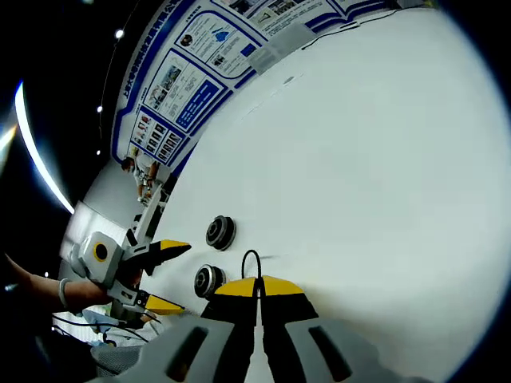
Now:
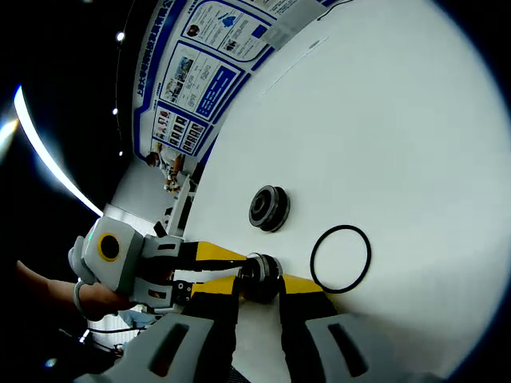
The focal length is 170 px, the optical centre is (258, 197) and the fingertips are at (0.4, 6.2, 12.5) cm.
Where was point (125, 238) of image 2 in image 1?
[111, 247]
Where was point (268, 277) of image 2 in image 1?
[213, 284]
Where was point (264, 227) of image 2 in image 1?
[216, 246]
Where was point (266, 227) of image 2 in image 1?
[217, 246]
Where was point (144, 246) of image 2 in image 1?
[124, 254]
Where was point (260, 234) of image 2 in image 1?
[213, 251]
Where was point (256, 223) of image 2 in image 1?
[210, 243]
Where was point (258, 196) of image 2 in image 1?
[213, 223]
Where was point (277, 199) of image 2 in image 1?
[226, 226]
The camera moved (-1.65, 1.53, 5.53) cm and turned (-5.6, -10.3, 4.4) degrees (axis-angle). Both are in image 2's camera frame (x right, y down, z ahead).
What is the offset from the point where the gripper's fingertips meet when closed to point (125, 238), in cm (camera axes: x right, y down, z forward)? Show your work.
Same point in image 1: (111, 247)
Lens distortion: too large to triangulate
Depth ≈ 13.1 cm
Right of the camera ≈ -13.6 cm
Down from the camera ≈ 4.2 cm
Offset = (right, down, depth) - fingertips = (-13.6, 4.2, 13.1) - (0.4, 6.2, 12.5) = (-14.0, -2.0, 0.6) cm
Is that point where the fingertips would close? no
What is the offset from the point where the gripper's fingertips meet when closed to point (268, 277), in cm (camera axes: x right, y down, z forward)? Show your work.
Same point in image 1: (213, 284)
Lens distortion: too large to triangulate
Depth ≈ 11.5 cm
Right of the camera ≈ 0.7 cm
Down from the camera ≈ 5.9 cm
Offset = (right, down, depth) - fingertips = (0.7, 5.9, 11.5) - (0.4, 6.2, 12.5) = (0.3, -0.3, -1.0) cm
Is that point where the fingertips would close? yes
